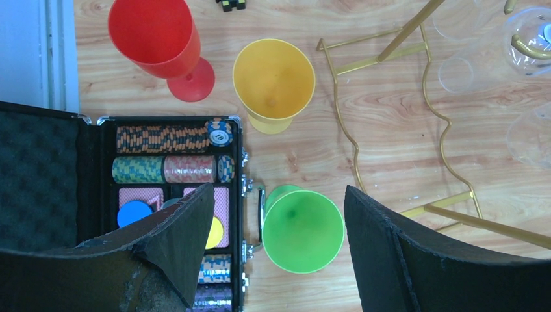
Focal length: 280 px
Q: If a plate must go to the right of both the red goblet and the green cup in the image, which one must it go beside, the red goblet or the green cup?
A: The green cup
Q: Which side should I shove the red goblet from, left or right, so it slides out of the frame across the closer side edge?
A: Right
